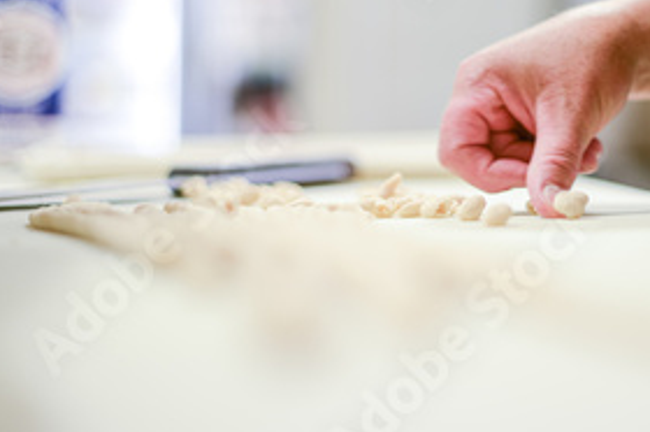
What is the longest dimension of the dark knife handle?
The physical length of the dark knife handle comes to roughly 12.7 cm.
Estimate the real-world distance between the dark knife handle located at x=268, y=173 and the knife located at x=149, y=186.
Taking depth into account, the dark knife handle located at x=268, y=173 and the knife located at x=149, y=186 are 7.8 cm apart.
